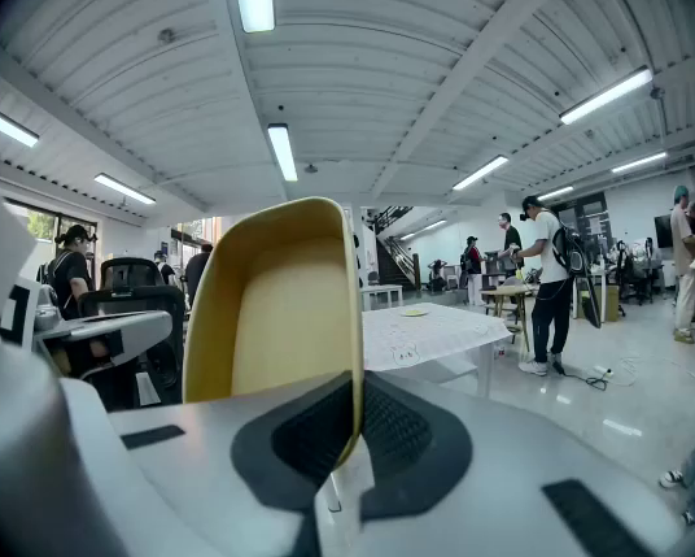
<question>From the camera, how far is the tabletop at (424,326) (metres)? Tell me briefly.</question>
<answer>Approximately 0.75m.</answer>
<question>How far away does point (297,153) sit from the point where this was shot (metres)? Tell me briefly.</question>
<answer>The depth is 2.71m.</answer>
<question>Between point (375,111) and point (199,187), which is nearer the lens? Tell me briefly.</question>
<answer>Looks like point (375,111).</answer>
